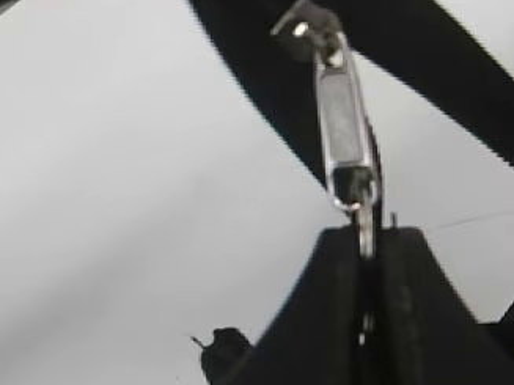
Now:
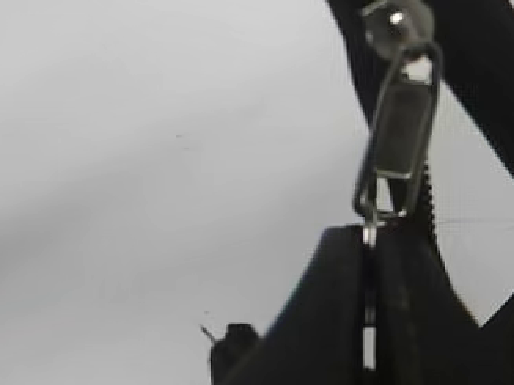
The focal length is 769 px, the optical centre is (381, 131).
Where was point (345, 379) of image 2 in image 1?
on the gripper
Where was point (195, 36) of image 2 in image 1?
[203, 81]
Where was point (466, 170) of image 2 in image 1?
[476, 167]
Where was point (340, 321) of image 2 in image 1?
on the gripper
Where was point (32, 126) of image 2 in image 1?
[63, 190]
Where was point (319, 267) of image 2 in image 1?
on the gripper
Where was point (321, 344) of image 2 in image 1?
on the gripper
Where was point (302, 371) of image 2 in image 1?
on the gripper
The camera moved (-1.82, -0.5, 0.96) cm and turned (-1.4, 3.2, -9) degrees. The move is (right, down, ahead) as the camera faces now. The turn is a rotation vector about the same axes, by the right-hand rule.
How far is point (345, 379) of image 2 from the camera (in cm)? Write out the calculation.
Match in image 1: it moves with the camera, so can't triangulate
Depth ≈ 7.8 cm
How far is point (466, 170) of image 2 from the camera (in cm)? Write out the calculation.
Match in image 1: (476, 167)
Lens distortion: small
With the camera's turn undone = (476, 167) rotated by (1.4, -3.2, 9) degrees = (427, 159)
Disparity in x = 427 − 466 = -39 px
Pixels from centre = 427 − 381 = 46 px
Depth = (focal length × move right − pixels from centre × move ahead) ÷ disparity = (769 × (-1.82) − 46 × 0.96) ÷ (-39) = (-1399.58 − 44.16) ÷ (-39) = -1443.74 ÷ (-39) = 37.0 cm
